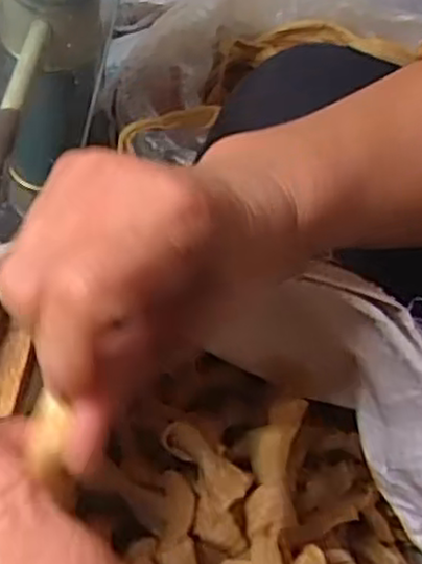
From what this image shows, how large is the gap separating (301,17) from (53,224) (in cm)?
62.3

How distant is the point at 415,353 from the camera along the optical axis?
0.371 metres

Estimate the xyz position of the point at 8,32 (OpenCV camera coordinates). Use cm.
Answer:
(-15.1, -18.6, 55.2)

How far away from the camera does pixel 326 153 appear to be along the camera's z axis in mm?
314

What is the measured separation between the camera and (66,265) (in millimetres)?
220

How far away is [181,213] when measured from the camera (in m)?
0.231

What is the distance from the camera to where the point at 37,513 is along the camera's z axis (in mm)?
204

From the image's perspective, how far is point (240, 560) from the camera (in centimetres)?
40.9

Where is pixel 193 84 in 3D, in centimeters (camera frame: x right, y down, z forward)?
(-1.5, -18.3, 70.8)

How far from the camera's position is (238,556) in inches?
16.42

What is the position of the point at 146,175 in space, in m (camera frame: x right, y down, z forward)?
(-0.020, -0.033, 0.240)

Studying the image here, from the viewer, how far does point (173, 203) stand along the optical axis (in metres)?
0.232

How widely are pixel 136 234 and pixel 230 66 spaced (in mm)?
612

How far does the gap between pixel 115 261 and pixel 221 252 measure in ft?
0.137

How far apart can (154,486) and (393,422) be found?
0.419 feet

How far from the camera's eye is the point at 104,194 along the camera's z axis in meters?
0.237

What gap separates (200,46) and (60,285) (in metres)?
0.540
